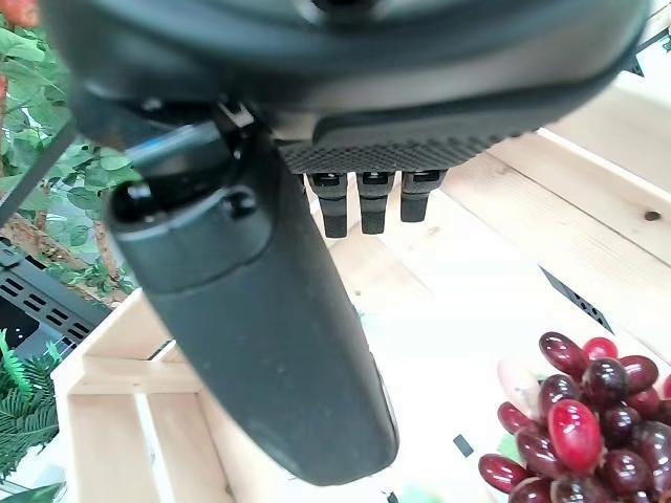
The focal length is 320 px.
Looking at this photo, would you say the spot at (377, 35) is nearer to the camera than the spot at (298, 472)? Yes.
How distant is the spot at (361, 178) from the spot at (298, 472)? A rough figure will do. Straight line: 11 cm.
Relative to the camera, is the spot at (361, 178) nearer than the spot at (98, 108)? No.
